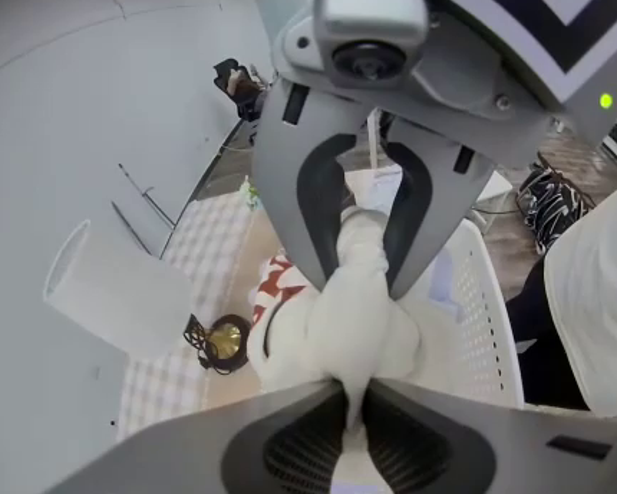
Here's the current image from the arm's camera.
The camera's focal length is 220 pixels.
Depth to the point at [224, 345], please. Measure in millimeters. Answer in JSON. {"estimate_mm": 504}
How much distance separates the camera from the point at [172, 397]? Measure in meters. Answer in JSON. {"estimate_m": 0.481}
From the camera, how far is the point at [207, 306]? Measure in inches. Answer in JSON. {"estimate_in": 24.8}
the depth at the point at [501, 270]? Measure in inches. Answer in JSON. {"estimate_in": 37.4}
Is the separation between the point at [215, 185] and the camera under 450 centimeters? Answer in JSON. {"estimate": true}
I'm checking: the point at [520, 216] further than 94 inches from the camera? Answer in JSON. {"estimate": false}
